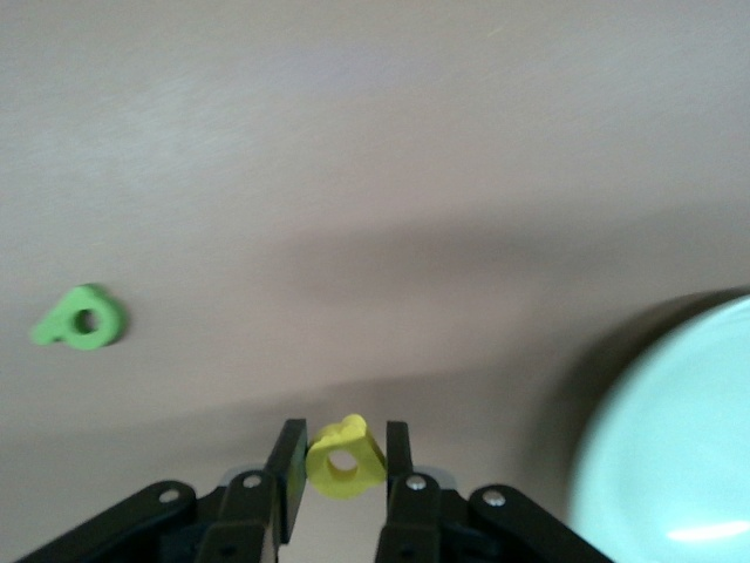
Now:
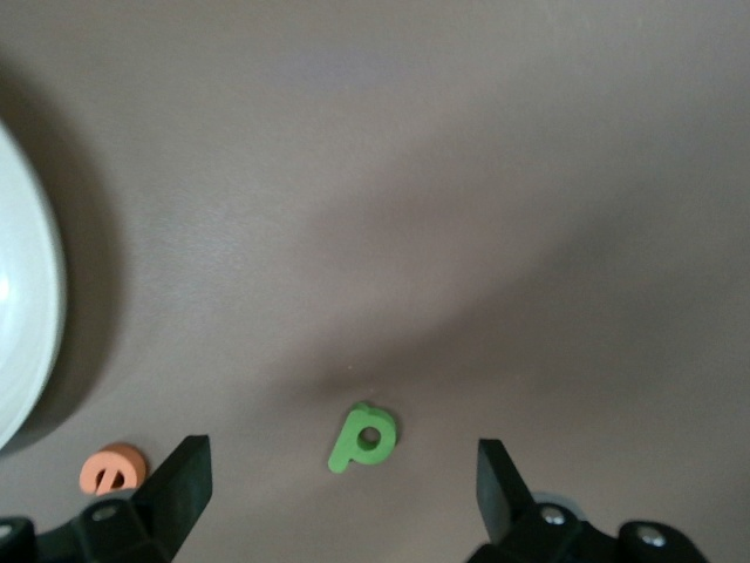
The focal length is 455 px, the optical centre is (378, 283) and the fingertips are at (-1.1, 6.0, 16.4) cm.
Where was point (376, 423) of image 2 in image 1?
[98, 310]
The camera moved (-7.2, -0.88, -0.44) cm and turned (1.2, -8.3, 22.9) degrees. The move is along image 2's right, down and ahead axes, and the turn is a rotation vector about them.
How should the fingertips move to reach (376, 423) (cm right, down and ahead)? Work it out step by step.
Match in image 1: (98, 310)
Lens distortion: small
Corrected for the turn = (98, 310) rotated by (-1.2, 8.3, -22.9) degrees = (211, 405)
Shift in x = 211 - 376 = -165 px
Pixels from centre = 211 - 378 = -167 px
Depth = (focal length * move right - pixels from centre * move ahead) / shift = (455 * (-7.2) - (-167) * (-0.44)) / (-165) = (-3276 - 73.48) / (-165) = -3349.48 / (-165) = 20.3 cm
Right of the camera = (x - centre x) * depth / focal length = (376 - 378) * 20.3 / 455 = -0.1 cm
Down from the camera = (y - centre y) * depth / focal length = (423 - 283) * 20.3 / 455 = 6.2 cm
Offset = (right, down, depth) - fingertips = (-0.1, 6.2, 20.3) - (-1.1, 6.0, 16.4) = (1.0, 0.2, 3.9) cm
Is that point where the fingertips would close? no
